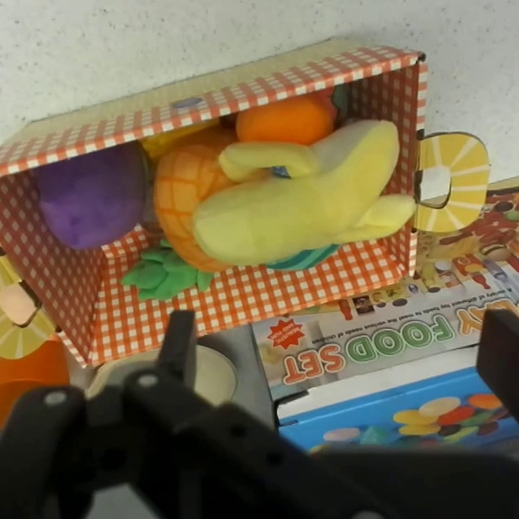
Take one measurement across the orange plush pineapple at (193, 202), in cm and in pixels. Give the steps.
Actual span ≈ 9.0 cm
Opposite edges: (190, 265), (197, 134)
Apparent span = √((197 - 190)² + (265 - 134)²) = 131 px
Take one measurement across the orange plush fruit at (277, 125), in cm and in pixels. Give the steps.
Actual span ≈ 6.0 cm
Opposite edges: (236, 133), (335, 114)
Apparent span = √((335 - 236)² + (133 - 114)²) = 101 px
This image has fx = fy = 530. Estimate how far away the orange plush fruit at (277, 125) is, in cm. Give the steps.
Distance from the camera = focal length × actual span / apparent span = 530 × 6.0 / 101 = 31.5 cm
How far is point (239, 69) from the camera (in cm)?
35.6
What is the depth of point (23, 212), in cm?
34.1
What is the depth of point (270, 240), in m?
0.291
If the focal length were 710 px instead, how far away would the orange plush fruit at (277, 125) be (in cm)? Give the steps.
Distance from the camera = focal length × actual span / apparent span = 710 × 6.0 / 101 = 42.2 cm
